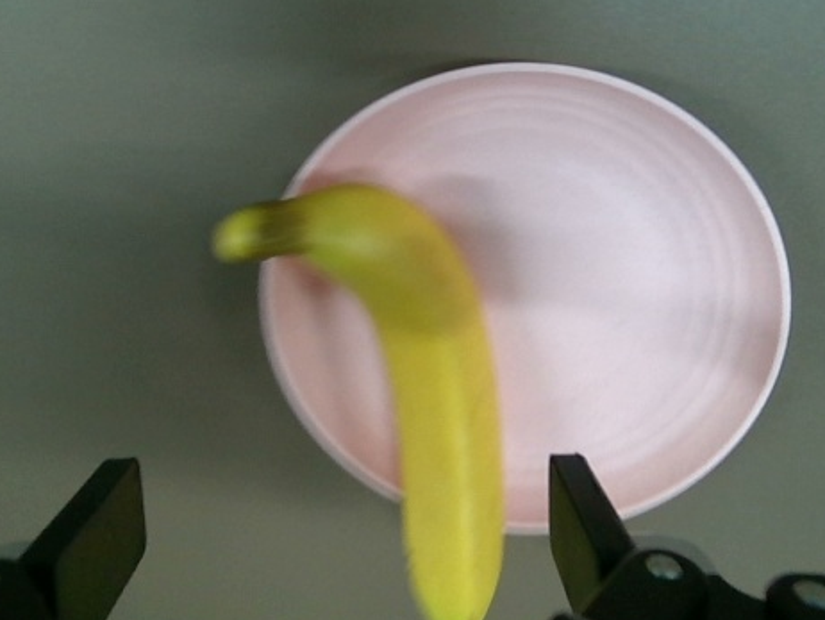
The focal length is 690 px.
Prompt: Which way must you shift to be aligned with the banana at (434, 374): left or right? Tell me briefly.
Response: Should be right.

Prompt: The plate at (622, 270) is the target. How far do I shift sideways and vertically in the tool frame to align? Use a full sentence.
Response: Move the gripper 4.1 inches to the right and 1.0 inches up.

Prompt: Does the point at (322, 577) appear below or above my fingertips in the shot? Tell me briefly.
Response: In the shot, the point at (322, 577) is below the fingertips.

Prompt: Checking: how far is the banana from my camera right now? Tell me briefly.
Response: The depth is 10.3 inches.

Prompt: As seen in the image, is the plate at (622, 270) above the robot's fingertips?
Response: Yes.

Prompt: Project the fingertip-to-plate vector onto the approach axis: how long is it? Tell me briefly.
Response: Something like 4.5 inches.

